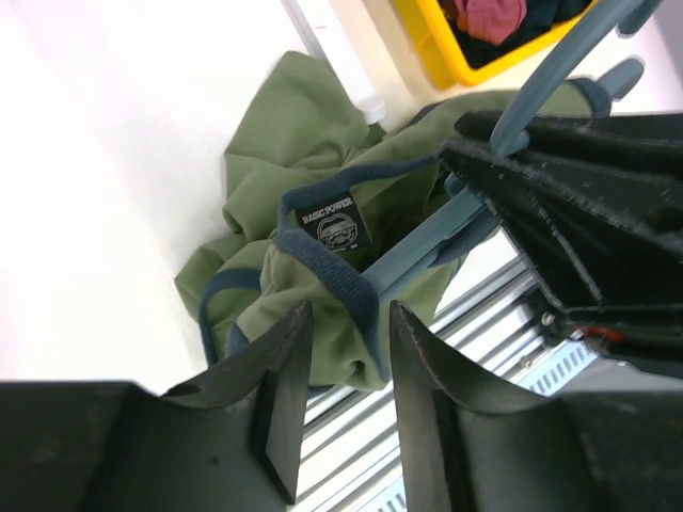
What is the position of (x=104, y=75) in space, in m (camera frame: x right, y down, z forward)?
(-0.202, -0.151, 0.343)

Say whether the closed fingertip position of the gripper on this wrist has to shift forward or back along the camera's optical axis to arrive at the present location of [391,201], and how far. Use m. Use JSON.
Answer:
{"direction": "forward", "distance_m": 0.064}

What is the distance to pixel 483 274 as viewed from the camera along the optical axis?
0.449 meters

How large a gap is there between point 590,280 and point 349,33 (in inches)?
14.15

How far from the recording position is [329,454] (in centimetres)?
39.5

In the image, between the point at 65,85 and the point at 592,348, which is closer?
the point at 592,348

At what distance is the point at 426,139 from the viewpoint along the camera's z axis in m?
0.219

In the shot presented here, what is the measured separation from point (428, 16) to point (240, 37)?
170mm

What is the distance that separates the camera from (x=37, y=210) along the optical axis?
0.329m

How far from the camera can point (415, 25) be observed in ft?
1.328

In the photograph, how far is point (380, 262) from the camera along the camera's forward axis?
0.160m

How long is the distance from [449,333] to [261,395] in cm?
38.6

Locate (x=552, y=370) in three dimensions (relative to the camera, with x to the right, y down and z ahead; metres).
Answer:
(0.232, 0.129, 0.467)

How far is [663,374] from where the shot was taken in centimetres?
13.2

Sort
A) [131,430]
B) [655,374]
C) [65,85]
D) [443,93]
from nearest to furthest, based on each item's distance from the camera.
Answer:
[131,430] → [655,374] → [65,85] → [443,93]

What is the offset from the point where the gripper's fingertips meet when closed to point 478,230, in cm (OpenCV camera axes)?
(5.8, -3.1, 3.6)

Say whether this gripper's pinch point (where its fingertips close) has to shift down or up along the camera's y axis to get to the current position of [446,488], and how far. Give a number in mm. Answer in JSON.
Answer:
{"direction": "down", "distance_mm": 19}

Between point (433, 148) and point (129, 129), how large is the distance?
269 mm

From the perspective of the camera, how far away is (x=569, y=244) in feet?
0.450

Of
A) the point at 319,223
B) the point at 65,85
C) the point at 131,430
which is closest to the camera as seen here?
the point at 131,430

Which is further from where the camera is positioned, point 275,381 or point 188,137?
point 188,137

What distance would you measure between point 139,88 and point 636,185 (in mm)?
371

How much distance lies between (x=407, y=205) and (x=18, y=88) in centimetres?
32.9

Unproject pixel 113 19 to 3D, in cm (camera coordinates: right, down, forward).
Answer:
(-19.6, -19.9, 34.6)

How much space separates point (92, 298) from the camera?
339mm

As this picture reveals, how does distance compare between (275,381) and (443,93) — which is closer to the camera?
(275,381)

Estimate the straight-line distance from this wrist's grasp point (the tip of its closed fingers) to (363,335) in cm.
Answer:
1.1
